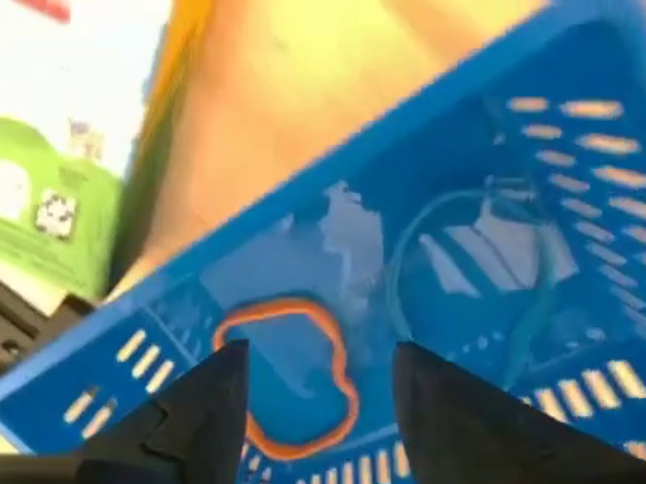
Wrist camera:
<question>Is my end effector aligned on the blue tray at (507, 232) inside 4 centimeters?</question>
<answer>No</answer>
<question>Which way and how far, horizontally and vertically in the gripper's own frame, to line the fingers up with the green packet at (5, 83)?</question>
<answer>Left: 8 centimeters; up: 6 centimeters</answer>
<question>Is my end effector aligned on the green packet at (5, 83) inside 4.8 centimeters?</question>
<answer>No</answer>
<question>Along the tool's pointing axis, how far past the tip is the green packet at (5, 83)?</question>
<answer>3 centimeters</answer>
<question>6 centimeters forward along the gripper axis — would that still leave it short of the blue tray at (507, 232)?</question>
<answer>No</answer>
